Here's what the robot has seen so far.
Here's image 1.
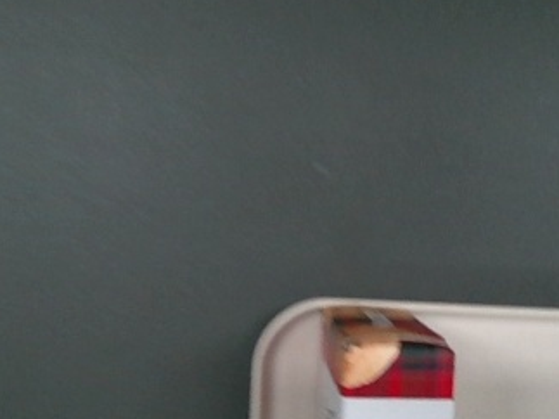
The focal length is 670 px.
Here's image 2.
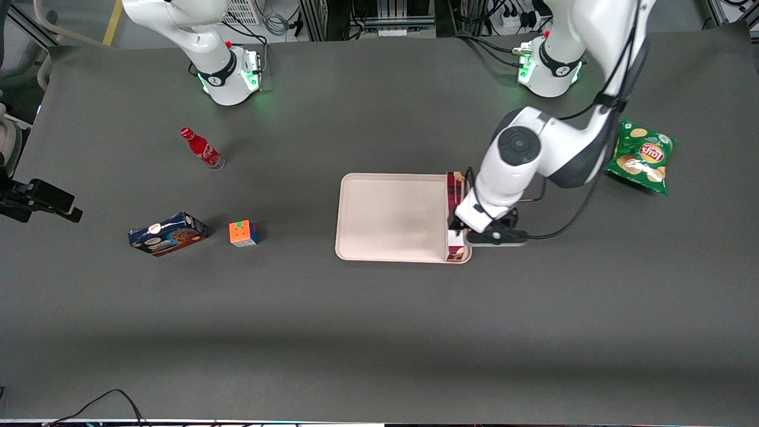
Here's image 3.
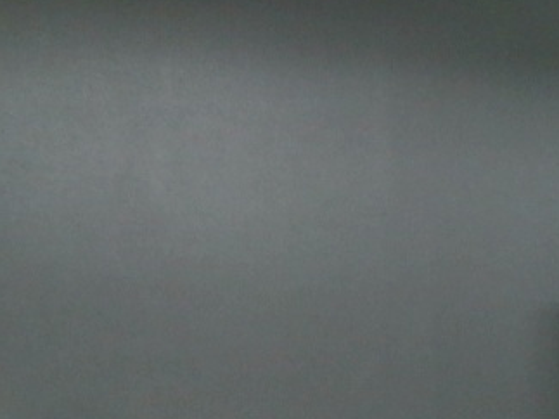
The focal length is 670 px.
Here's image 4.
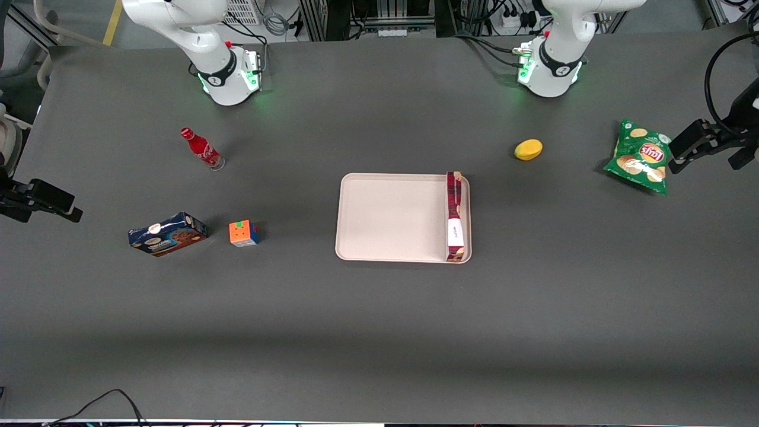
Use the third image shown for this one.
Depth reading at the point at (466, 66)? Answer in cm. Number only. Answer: 61.4
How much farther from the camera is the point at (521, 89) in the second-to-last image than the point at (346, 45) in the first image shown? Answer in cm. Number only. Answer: 29.1
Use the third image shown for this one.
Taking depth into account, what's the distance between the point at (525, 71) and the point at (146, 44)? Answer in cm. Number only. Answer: 34.3
